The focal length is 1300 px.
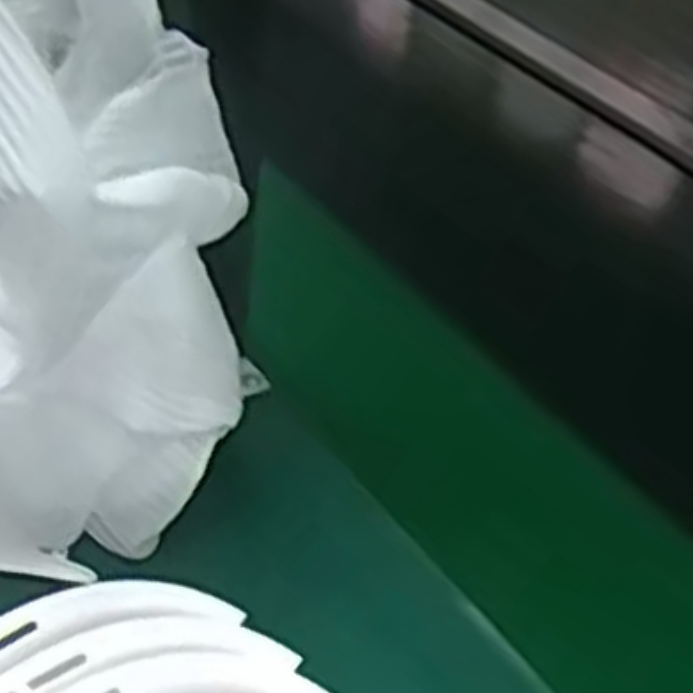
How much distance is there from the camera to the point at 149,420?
1.865 ft

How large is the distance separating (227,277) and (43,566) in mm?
173

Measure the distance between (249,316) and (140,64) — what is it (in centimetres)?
14.5

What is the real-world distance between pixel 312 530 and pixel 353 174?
289mm

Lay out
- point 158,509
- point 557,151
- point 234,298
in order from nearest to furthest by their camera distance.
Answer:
1. point 158,509
2. point 234,298
3. point 557,151

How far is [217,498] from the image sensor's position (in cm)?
58.2

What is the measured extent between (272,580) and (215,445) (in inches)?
2.92

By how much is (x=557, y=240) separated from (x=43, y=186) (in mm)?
498

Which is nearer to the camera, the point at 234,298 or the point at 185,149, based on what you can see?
the point at 185,149

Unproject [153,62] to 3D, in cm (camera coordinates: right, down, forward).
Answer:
(-8.7, -12.7, 58.9)

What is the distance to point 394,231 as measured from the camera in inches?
31.82

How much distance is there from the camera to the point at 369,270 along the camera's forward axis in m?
0.757

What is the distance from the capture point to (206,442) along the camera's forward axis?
578mm

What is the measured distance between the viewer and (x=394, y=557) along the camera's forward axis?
586mm

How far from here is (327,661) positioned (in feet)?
1.668

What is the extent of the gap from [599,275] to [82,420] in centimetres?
44.9

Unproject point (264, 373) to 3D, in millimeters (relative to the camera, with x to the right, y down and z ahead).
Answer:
(-44, 14, 700)

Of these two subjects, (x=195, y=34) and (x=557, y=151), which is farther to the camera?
(x=557, y=151)

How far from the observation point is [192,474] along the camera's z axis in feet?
1.891

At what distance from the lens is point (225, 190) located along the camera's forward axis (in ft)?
1.945

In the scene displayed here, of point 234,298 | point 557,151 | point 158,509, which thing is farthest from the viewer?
point 557,151

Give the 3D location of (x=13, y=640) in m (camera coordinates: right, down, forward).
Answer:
(-0.128, 0.113, 0.483)
